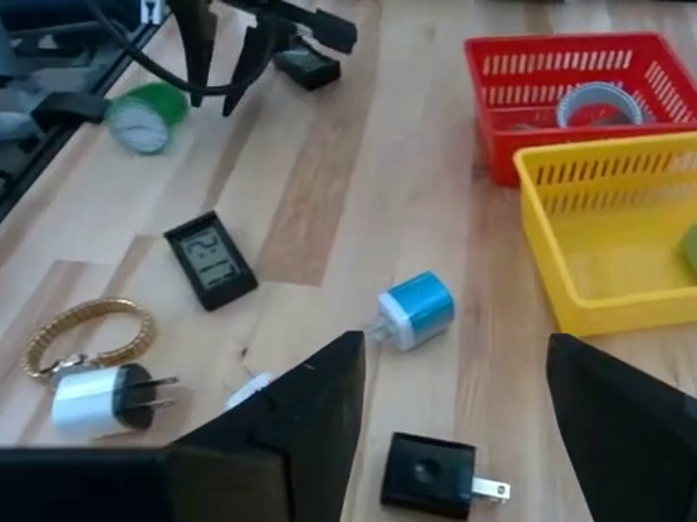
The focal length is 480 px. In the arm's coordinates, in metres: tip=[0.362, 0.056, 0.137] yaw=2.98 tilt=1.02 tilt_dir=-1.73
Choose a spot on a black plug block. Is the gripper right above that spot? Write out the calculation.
Black plug block: pixel (434, 476)
Going straight down, the gripper lands at: (435, 486)
Error right in the image ≈ -0.001 m
Error up in the image ≈ 0.004 m
Image right, in the arm's axes = (cos(yaw), sin(yaw)) = (cos(2.98), sin(2.98)) = (-0.987, 0.161)
Image up, in the arm's axes = (-sin(yaw), cos(yaw)) = (-0.161, -0.987)
Move = error right · image right + error up · image up = -0.001 · (-0.987, 0.161) + 0.004 · (-0.161, -0.987) = (0.000, -0.004) m
New position = tip + move = (0.362, 0.056) + (0.000, -0.004) = (0.362, 0.052) m
Length of the move = √(0.000² + (-0.004)²) = 0.004 m
Lined up (within 0.02 m)? 0.004 < 0.02, so yes
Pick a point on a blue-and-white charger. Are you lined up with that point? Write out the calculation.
Blue-and-white charger: pixel (417, 310)
Going straight down, the gripper lands at: (435, 486)
Error right in the image ≈ -0.007 m
Error up in the image ≈ 0.088 m
Image right, in the arm's axes = (cos(yaw), sin(yaw)) = (cos(2.98), sin(2.98)) = (-0.987, 0.161)
Image up, in the arm's axes = (-sin(yaw), cos(yaw)) = (-0.161, -0.987)
Move = error right · image right + error up · image up = -0.007 · (-0.987, 0.161) + 0.088 · (-0.161, -0.987) = (-0.007, -0.088) m
New position = tip + move = (0.362, 0.056) + (-0.007, -0.088) = (0.355, -0.032) m
Length of the move = √((-0.007)² + (-0.088)²) = 0.088 m
Lined up (within 0.02 m)? 0.088 ≥ 0.02, so no
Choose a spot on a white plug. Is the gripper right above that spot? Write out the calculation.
White plug: pixel (99, 400)
Going straight down, the gripper lands at: (435, 486)
Error right in the image ≈ -0.159 m
Error up in the image ≈ 0.038 m
Image right, in the arm's axes = (cos(yaw), sin(yaw)) = (cos(2.98), sin(2.98)) = (-0.987, 0.161)
Image up, in the arm's axes = (-sin(yaw), cos(yaw)) = (-0.161, -0.987)
Move = error right · image right + error up · image up = -0.159 · (-0.987, 0.161) + 0.038 · (-0.161, -0.987) = (0.151, -0.063) m
New position = tip + move = (0.362, 0.056) + (0.151, -0.063) = (0.513, -0.007) m
Length of the move = √(0.151² + (-0.063)²) = 0.164 m
Lined up (within 0.02 m)? 0.164 ≥ 0.02, so no
